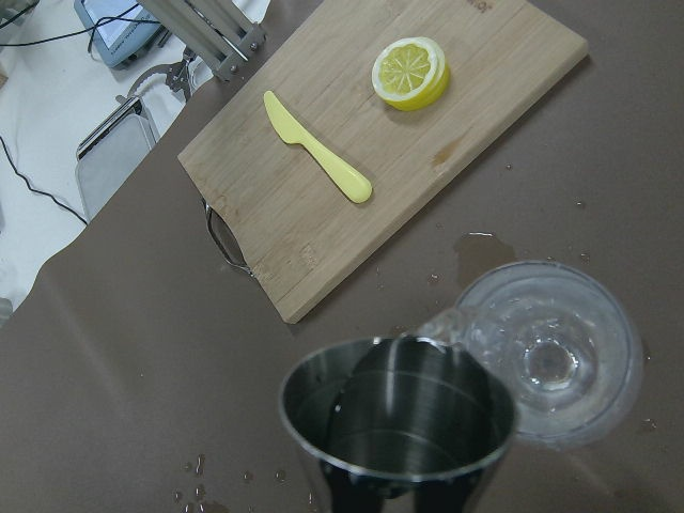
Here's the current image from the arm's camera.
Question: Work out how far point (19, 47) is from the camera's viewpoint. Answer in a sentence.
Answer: Point (19, 47) sits 99.1 centimetres from the camera.

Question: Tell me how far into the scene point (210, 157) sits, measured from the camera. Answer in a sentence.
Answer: Point (210, 157) sits 51.6 centimetres from the camera.

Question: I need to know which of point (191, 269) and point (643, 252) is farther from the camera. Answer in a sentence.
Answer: Between point (191, 269) and point (643, 252), the more distant from the lens is point (191, 269).

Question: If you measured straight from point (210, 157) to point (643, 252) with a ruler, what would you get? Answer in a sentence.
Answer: As the crow flies, point (210, 157) to point (643, 252) is 40.0 centimetres.

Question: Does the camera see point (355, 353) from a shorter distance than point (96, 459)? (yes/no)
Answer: Yes.

